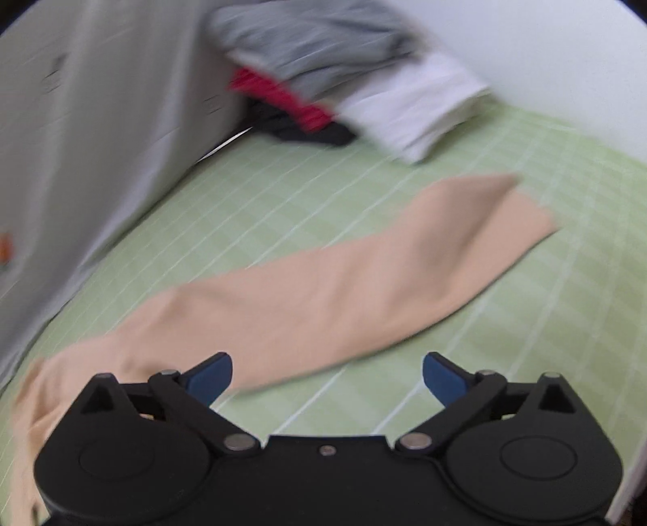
Input: Which is the more distant of the point at (404, 146) and the point at (222, 476)?
Output: point at (404, 146)
Input: Which object lies further away from the lens, the point at (309, 85) or the point at (473, 337)?
Output: point at (309, 85)
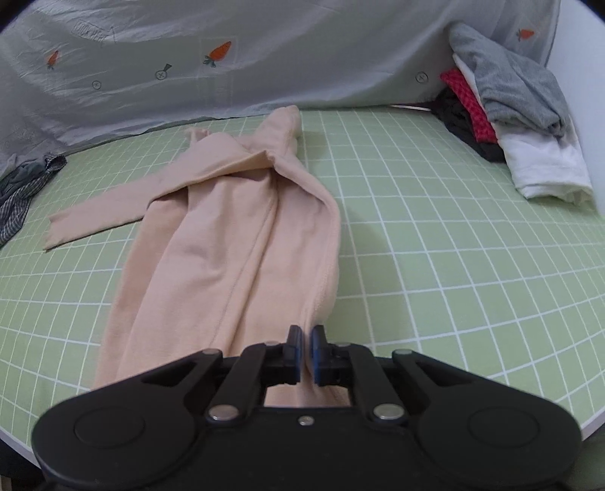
Input: Which is the more distant of the point at (123, 129) and the point at (218, 191)?
Output: point at (123, 129)
Input: Which object lies further away from the lens, the point at (360, 103) or the point at (298, 36)?
Output: point at (360, 103)
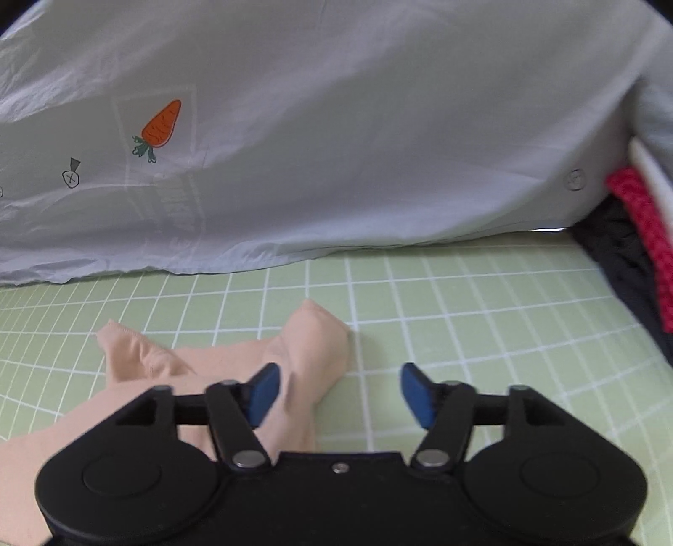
Input: Which is the more distant of the point at (400, 424) and the point at (222, 326)?
Output: point at (222, 326)
Input: Which object lies further away from the lens, the point at (463, 101) or the point at (361, 447)?
Output: point at (463, 101)
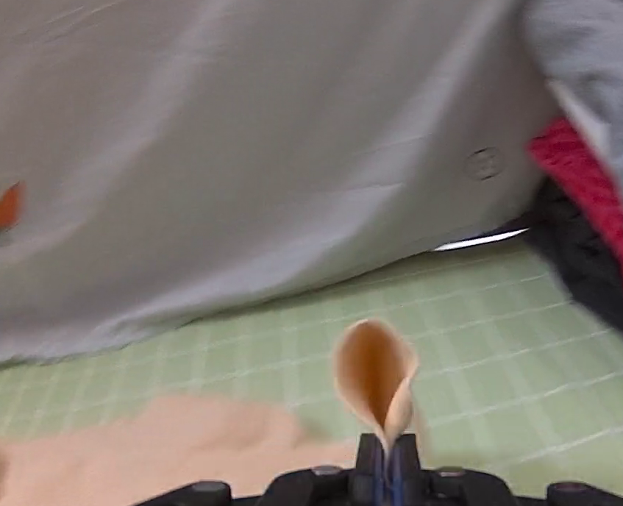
Input: Which is the more distant of the point at (543, 308) and the point at (25, 337)?
Output: point at (25, 337)
Input: Which object lies further away from the lens, the point at (450, 423) or the point at (434, 109)?
Output: point at (434, 109)
